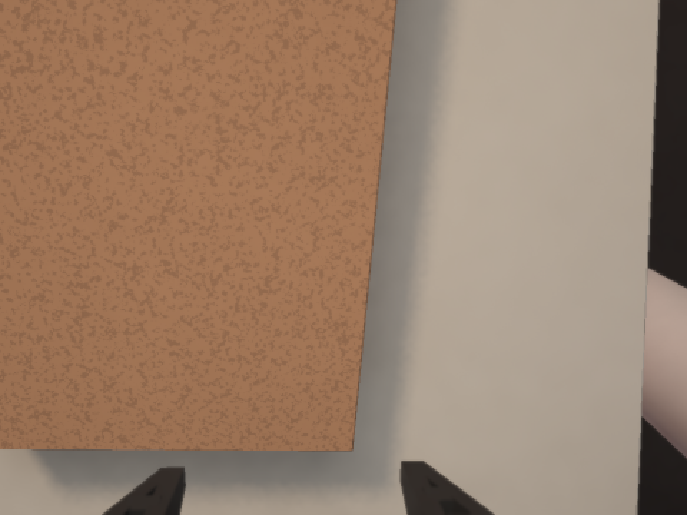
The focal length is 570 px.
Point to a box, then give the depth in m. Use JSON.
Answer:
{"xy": [139, 215], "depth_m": 0.190}

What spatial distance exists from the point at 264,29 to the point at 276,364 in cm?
11.7

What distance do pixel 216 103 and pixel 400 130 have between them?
3.19 inches

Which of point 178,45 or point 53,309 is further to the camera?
point 53,309

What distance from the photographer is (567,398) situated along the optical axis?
282mm

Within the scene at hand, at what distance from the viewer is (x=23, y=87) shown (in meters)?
0.174

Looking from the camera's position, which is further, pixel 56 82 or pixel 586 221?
pixel 586 221

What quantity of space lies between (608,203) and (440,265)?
0.078m

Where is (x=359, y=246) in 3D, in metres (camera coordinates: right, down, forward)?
(0.006, -0.004, 0.203)

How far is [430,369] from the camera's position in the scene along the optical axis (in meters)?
0.269

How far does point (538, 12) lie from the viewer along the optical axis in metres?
0.224

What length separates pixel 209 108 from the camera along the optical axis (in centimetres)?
18.2

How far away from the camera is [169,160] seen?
0.186 m

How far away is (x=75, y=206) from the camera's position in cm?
18.7

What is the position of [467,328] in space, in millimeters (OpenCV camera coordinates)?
(57, 33, 264)

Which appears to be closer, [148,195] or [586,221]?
[148,195]

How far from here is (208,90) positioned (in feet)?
0.593

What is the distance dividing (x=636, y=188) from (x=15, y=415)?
268 millimetres
